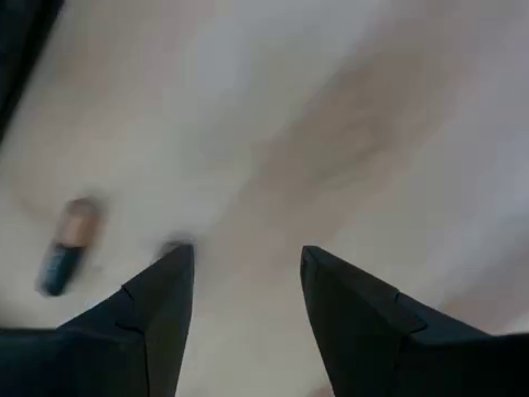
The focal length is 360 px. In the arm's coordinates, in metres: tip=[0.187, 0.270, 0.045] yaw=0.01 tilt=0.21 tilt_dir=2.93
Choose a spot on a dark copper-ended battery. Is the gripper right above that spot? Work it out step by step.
Dark copper-ended battery: pixel (69, 245)
Where the gripper would land: (265, 214)
Error right in the picture ~ -0.093 m
Error up in the picture ~ -0.020 m
Picture right, in the arm's axes = (cos(yaw), sin(yaw)) = (cos(0.01), sin(0.01)) = (1.000, 0.010)
Picture up, in the arm's axes = (-sin(yaw), cos(yaw)) = (-0.010, 1.000)
Move = error right * picture right + error up * picture up = -0.093 * (1.000, 0.010) + (-0.020) * (-0.010, 1.000) = (-0.093, -0.021) m
Target = tip + move = (0.187, 0.270) + (-0.093, -0.021) = (0.094, 0.249) m
Distance to move = sqrt((-0.093)**2 + (-0.021)**2) = 0.095 m
Lined up (within 0.02 m)? 0.095 >= 0.02, so no
